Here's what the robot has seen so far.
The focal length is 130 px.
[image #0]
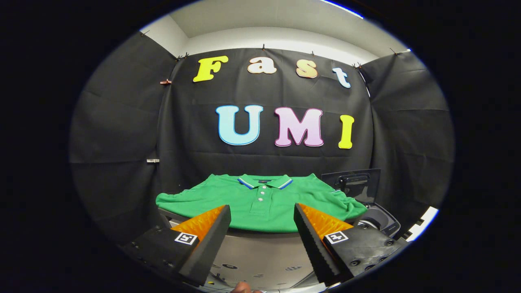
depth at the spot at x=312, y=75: 90.0 cm.
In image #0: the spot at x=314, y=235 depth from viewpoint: 7.5 cm.
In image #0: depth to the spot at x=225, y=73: 85.3 cm.
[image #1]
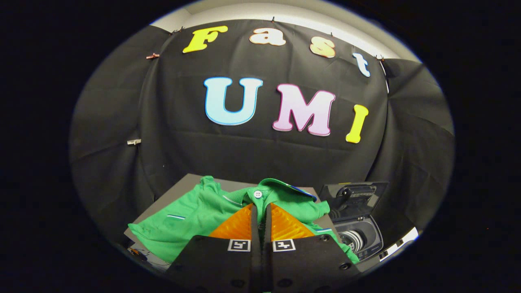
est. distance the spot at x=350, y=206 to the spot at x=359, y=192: 8.8 cm.
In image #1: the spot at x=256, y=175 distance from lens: 82.1 cm.
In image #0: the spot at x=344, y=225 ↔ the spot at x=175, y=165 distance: 108.3 cm.
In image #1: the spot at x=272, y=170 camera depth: 81.5 cm.
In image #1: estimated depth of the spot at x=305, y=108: 69.5 cm.
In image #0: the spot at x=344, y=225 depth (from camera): 8.1 cm.
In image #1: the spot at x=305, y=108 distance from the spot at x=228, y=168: 61.9 cm.
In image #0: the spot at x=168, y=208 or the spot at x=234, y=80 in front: The spot at x=168, y=208.
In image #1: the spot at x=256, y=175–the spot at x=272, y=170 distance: 10.5 cm.
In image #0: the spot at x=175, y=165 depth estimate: 87.0 cm.
